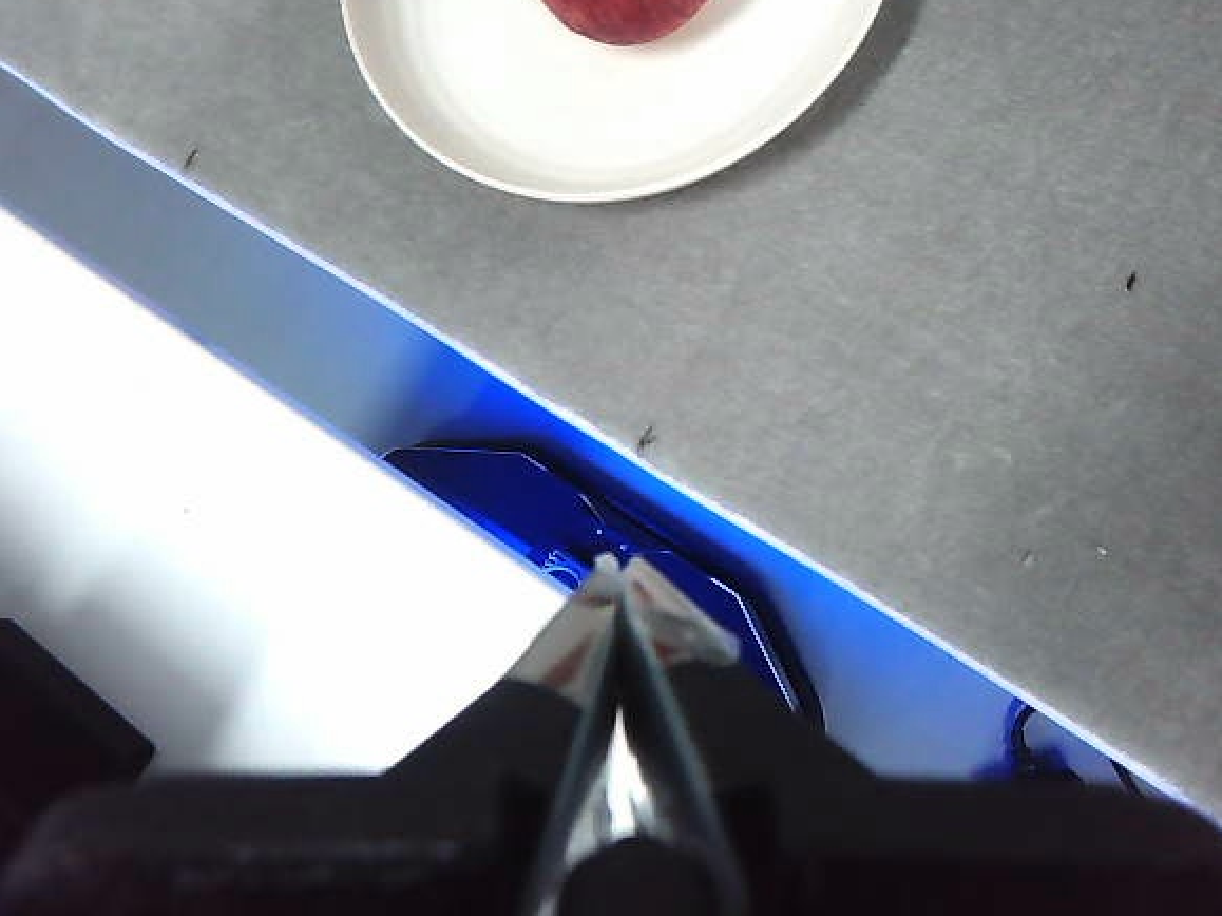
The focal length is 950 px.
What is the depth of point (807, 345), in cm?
32.6
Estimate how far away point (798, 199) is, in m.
0.335
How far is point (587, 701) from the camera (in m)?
0.095
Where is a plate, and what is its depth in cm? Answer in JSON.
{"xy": [543, 112], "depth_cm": 35.6}
